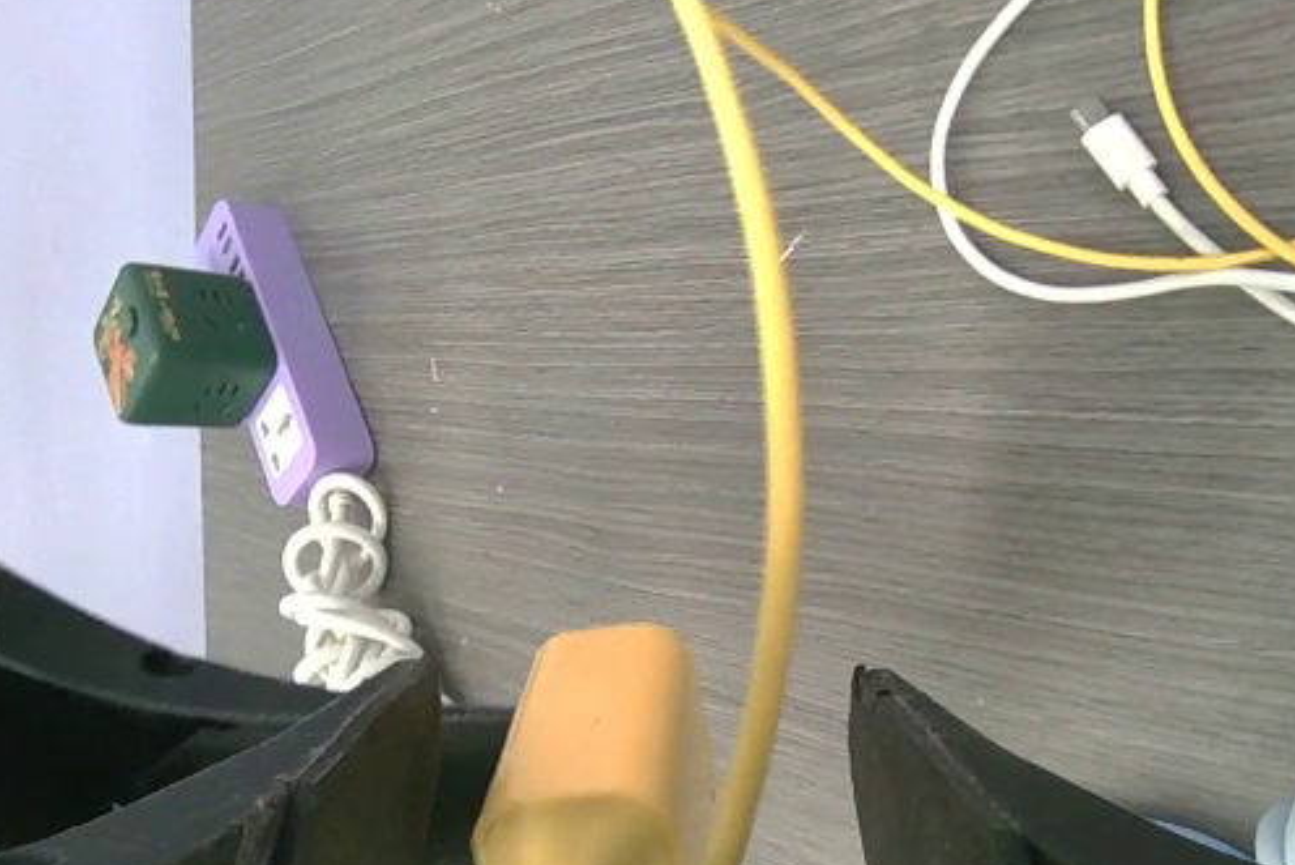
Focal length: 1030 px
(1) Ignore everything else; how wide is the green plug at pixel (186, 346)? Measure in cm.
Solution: Approximately 8.0 centimeters.
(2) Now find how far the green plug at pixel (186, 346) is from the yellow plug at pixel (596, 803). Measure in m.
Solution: I'd say 0.389 meters.
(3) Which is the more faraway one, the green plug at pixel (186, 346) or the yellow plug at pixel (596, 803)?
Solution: The green plug lies farther out.
